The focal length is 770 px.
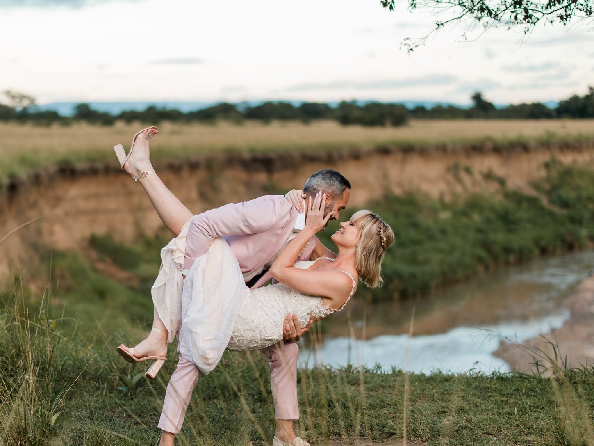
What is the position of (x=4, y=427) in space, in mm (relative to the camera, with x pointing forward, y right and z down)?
(4552, -1764, 1232)

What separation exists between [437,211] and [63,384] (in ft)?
81.3

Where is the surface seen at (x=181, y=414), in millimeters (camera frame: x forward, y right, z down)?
(4432, -670, 1113)

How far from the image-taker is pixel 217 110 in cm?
6678

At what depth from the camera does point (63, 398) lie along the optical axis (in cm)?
581

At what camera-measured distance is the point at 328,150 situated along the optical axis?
28787 mm

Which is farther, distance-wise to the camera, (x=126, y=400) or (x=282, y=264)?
(x=126, y=400)

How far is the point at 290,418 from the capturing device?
194 inches

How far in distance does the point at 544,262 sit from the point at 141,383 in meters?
22.9

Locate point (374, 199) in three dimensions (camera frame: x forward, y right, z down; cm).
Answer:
(2916, 293, -90)

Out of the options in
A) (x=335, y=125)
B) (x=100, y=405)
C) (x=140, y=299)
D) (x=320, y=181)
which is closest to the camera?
(x=320, y=181)

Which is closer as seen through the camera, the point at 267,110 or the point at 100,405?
the point at 100,405

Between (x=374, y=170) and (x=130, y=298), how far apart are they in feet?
47.0

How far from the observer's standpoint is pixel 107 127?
45.1 meters

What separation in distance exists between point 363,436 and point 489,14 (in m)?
4.57

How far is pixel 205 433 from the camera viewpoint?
435 cm

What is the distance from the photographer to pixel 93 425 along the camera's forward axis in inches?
203

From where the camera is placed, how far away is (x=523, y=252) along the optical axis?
92.1 feet

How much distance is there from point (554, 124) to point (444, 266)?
1115 inches

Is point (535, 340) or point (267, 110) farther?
point (267, 110)

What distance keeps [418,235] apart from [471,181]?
7405 millimetres

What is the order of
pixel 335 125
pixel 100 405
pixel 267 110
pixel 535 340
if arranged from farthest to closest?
pixel 267 110
pixel 335 125
pixel 535 340
pixel 100 405

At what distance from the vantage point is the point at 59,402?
5.61 meters
